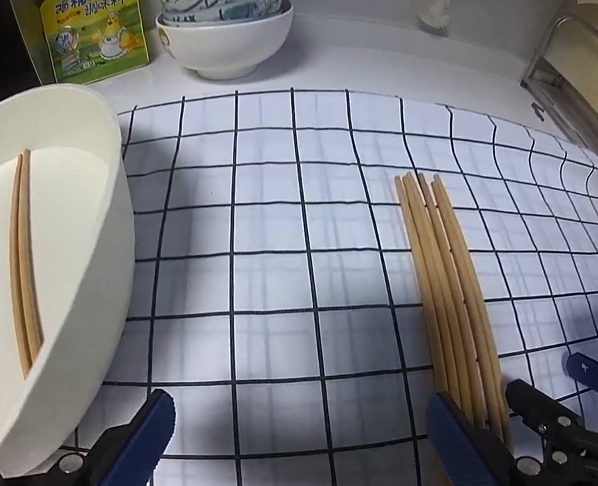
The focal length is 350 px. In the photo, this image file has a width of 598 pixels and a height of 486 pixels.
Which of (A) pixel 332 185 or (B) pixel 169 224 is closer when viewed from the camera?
(B) pixel 169 224

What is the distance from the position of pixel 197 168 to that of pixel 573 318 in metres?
0.314

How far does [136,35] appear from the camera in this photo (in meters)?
0.323

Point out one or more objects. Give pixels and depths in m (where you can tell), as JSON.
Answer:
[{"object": "metal rack", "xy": [593, 93]}, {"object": "checked cloth", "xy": [274, 233], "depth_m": 0.219}, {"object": "white deep plate", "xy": [100, 272], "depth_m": 0.121}, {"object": "yellow seasoning pouch", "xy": [94, 20]}, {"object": "brush", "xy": [433, 4]}]

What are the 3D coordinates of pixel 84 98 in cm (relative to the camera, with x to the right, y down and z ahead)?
(-14.0, -10.3, 18.2)

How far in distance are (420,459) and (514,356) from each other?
0.095 meters

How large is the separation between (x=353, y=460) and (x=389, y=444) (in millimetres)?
22

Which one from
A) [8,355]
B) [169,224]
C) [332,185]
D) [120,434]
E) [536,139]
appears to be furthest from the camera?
[536,139]

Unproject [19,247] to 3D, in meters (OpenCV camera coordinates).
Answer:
(-0.182, -0.006, 0.171)

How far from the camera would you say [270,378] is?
168 millimetres

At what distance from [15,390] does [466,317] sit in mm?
271

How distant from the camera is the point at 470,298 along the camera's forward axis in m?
0.200

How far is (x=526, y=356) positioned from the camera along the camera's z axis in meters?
0.183

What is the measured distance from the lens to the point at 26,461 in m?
0.091

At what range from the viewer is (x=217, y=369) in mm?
168

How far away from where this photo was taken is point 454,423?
0.081 metres

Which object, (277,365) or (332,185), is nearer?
(277,365)

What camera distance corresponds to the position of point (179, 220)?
22.0cm
